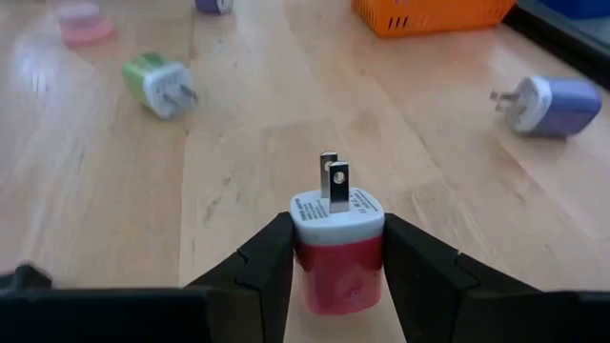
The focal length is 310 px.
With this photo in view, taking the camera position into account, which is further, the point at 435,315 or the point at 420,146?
the point at 420,146

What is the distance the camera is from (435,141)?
0.189 meters

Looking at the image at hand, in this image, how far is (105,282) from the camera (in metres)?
0.130

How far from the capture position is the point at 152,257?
13.8 cm

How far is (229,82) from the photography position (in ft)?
0.761

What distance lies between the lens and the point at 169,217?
15.2 cm

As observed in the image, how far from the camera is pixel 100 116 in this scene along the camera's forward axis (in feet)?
0.669

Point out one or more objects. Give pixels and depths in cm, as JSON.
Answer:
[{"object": "green usb charger", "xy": [158, 84], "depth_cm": 18.4}, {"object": "purple roll", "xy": [547, 103], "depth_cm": 17.4}, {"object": "red charger plug", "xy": [338, 262], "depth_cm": 9.5}]

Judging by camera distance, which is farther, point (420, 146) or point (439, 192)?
point (420, 146)

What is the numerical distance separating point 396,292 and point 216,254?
3.22 inches

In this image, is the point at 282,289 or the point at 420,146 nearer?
the point at 282,289

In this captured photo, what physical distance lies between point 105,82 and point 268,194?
168 millimetres

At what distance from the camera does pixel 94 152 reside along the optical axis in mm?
181

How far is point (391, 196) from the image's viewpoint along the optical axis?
0.528ft

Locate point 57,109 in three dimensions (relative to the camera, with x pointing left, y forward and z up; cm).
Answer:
(16.9, 20.9, 4.5)

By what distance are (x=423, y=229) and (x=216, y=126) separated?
13.6 cm

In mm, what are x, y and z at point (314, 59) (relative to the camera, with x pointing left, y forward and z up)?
(-7, 255, 95)

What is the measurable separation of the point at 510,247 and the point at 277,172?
0.119 meters
